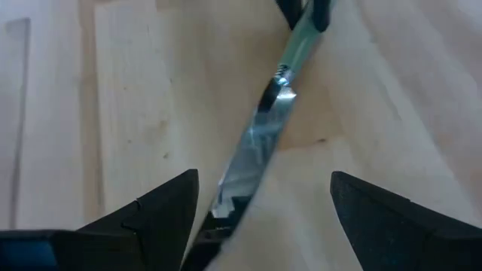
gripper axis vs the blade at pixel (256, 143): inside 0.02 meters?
yes
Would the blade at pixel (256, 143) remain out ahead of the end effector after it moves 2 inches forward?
no
